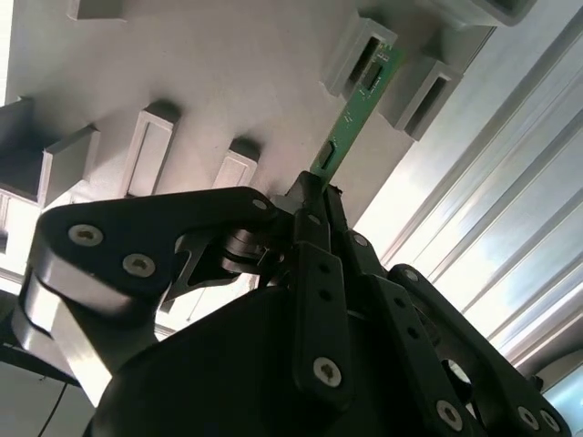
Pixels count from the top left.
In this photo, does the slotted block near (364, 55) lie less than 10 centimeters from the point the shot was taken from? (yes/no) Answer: No
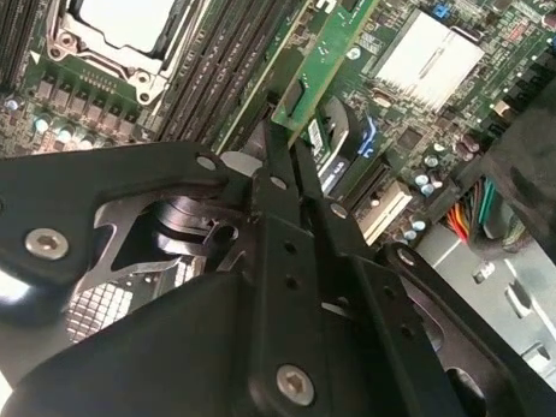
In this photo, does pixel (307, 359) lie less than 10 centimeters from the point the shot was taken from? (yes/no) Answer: Yes
